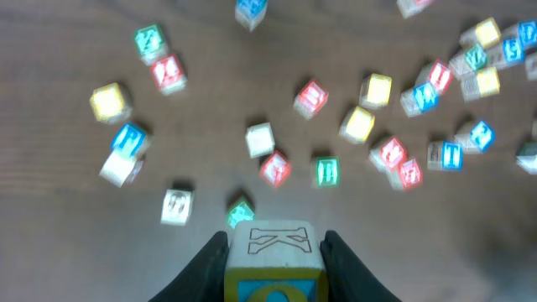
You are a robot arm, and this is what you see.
**If the yellow block at pixel (487,30) were pushed sideways toward the image's middle, would it go left or right?**
left

**To shift a zoomed-in viewing window from the red-lettered cube at pixel (277,167) over to the yellow block at pixel (487,30), would the window move right or left?**
right

**Suppose the yellow-faced cube at pixel (111,106) stays put and the green-faced block at pixel (327,164) is blown away from it. Would the green-faced block at pixel (327,164) drift to the right in the photo?**
yes

**Rotating the image by a half turn, which half holds the yellow-faced cube at pixel (111,106), left or right?**
right

